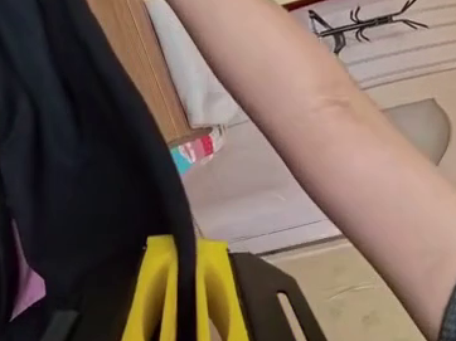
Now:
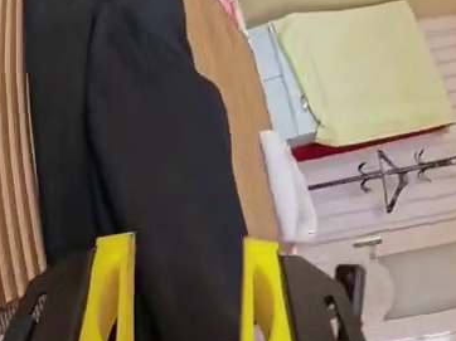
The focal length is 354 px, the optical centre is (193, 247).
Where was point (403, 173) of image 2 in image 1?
[339, 33]
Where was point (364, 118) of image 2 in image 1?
out of view
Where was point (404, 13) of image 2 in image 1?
out of view
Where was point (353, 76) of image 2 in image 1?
out of view
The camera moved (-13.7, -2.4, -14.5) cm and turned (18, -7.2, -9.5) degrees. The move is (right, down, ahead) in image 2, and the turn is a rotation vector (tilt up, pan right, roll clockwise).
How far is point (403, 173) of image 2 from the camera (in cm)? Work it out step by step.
Same point in image 1: (339, 33)
Lens distortion: too large to triangulate
Estimated depth ≈ 219.6 cm
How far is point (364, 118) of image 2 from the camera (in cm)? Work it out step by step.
Same point in image 1: out of view, so can't triangulate
Estimated depth ≈ 205.9 cm
